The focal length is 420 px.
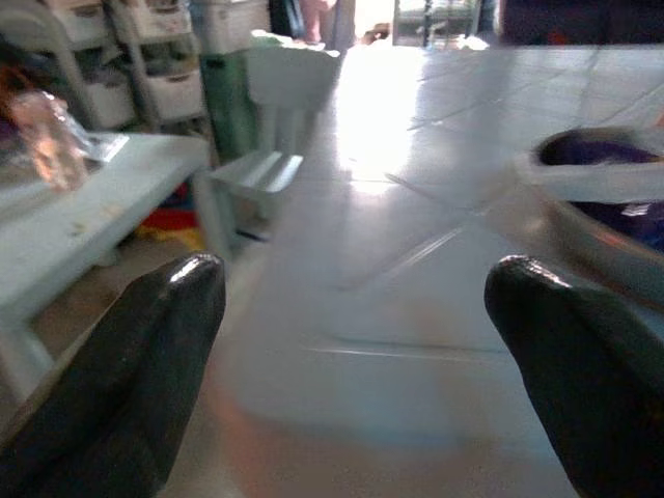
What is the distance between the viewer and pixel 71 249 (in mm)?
698

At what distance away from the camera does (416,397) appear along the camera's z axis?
0.12 meters

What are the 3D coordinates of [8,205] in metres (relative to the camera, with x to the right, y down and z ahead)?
(-0.653, -0.085, 0.828)

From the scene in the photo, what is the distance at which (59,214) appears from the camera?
800 millimetres

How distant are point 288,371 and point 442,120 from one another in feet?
1.03

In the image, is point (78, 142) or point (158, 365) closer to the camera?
point (158, 365)

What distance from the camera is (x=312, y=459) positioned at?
0.388 ft

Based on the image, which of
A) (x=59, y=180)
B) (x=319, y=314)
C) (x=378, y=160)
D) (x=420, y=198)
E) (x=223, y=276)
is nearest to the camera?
(x=223, y=276)

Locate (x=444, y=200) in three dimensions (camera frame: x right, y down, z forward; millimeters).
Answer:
(62, -27, 240)

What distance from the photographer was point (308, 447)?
117mm

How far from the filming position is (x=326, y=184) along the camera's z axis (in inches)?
10.13

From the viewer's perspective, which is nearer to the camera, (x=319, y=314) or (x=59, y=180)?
(x=319, y=314)

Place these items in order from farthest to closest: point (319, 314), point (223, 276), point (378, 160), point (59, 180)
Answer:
point (59, 180)
point (378, 160)
point (319, 314)
point (223, 276)

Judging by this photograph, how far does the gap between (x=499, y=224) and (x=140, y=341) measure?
193mm

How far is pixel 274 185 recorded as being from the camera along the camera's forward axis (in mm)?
1222

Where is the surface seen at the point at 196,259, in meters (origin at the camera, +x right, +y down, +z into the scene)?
(-0.031, 0.002, 0.092)

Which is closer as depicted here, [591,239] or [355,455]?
[355,455]

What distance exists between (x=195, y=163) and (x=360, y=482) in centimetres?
102.5

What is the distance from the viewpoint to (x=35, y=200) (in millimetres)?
842

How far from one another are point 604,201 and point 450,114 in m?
0.24

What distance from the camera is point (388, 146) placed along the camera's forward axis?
12.58 inches

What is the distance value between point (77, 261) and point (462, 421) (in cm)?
74.8

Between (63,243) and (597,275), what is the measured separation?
788 mm
